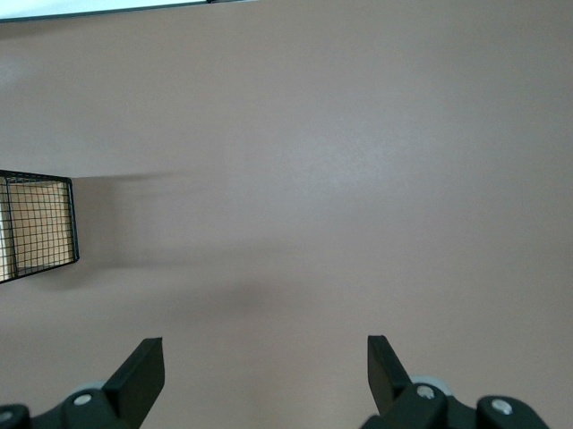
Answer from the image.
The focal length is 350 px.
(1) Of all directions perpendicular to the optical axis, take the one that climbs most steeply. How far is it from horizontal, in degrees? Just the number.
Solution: 3
